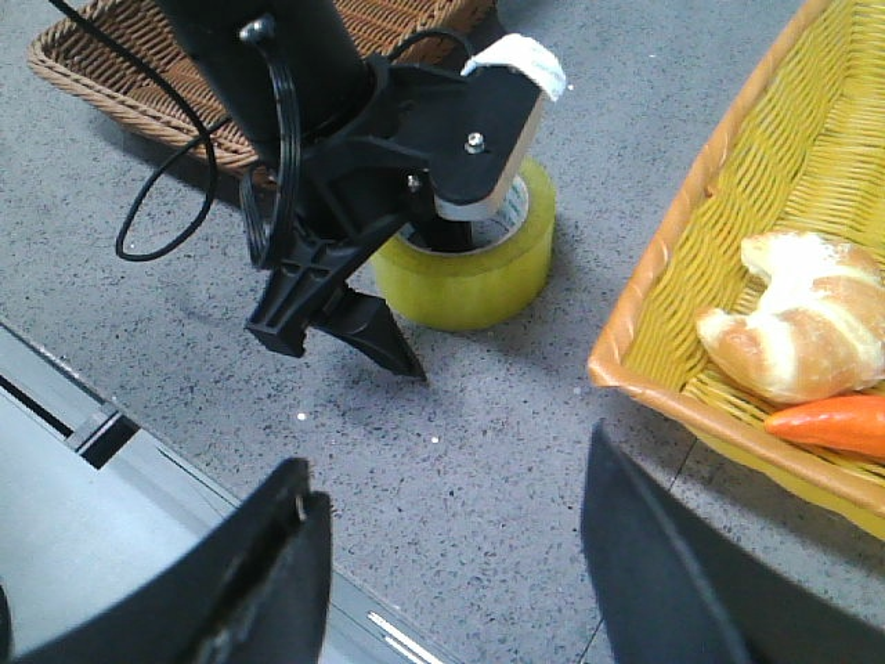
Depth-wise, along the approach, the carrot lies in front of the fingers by 0.167 m.
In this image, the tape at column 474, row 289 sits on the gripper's right.
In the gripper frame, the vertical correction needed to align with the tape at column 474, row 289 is 0.043 m down.
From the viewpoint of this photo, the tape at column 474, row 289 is 0.362 m away.
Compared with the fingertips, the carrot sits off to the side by 0.170 m to the right.
